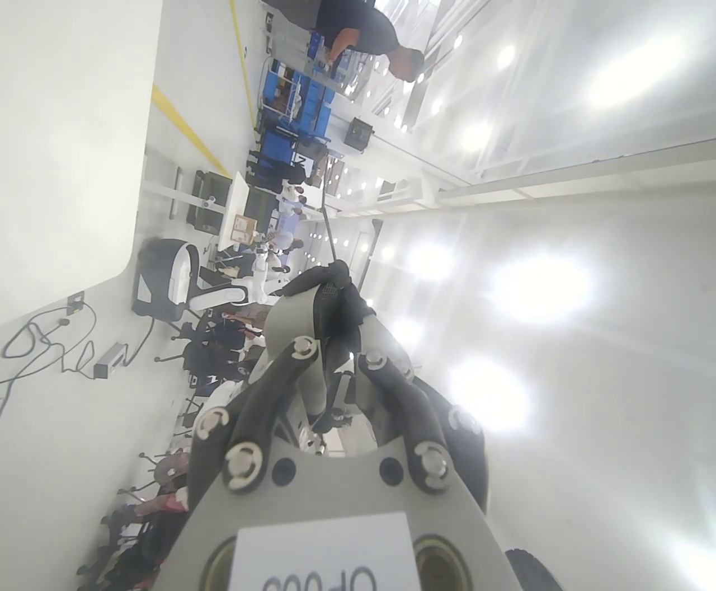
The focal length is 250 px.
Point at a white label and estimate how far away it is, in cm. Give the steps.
Location: (366, 553)
Edges: (235, 551), (413, 551)
Size in the image = 413 − 235 = 178 px
Real size ≈ 3.2 cm
Depth = focal length × real size ÷ size in the image = 250 × 3.2 ÷ 178 = 4.5 cm
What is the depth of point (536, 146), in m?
3.953
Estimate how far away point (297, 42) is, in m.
4.193
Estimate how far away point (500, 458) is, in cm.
384.1
